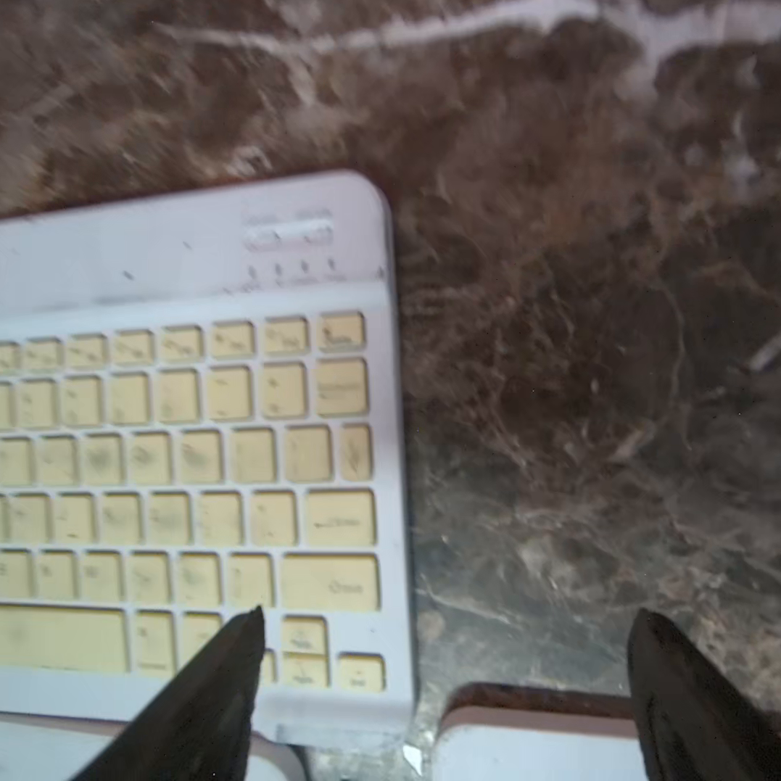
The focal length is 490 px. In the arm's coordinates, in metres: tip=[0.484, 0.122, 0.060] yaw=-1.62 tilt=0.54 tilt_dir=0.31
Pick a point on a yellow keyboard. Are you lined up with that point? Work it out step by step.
Yellow keyboard: pixel (40, 492)
Spot straight below the gripper: (476, 561)
Error right in the image ≈ -0.136 m
Error up in the image ≈ 0.012 m
Image right, in the arm's axes = (cos(yaw), sin(yaw)) = (cos(-1.62), sin(-1.62)) = (-0.049, -0.999)
Image up, in the arm's axes = (-sin(yaw), cos(yaw)) = (0.999, -0.049)
Move = error right × image right + error up × image up = -0.136 × (-0.049, -0.999) + 0.012 × (0.999, -0.049) = (0.019, 0.135) m
New position = tip + move = (0.484, 0.122) + (0.019, 0.135) = (0.503, 0.257) m
Distance to move = √(0.019² + 0.135²) = 0.136 m
Lined up (within 0.02 m)? 0.136 ≥ 0.02, so no
